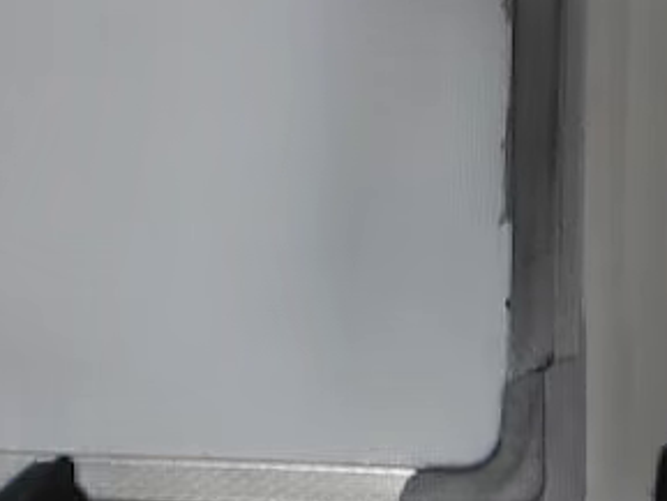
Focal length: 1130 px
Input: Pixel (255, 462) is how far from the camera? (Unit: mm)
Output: 282 millimeters, roughly.
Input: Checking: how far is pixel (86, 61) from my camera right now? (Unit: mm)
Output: Around 298 millimeters.
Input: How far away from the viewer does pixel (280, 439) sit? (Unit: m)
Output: It's about 0.283 meters away.
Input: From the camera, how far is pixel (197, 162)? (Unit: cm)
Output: The depth is 29.1 centimeters.
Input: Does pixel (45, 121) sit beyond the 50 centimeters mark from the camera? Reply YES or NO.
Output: NO
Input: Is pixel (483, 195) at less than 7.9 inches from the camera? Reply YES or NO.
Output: NO
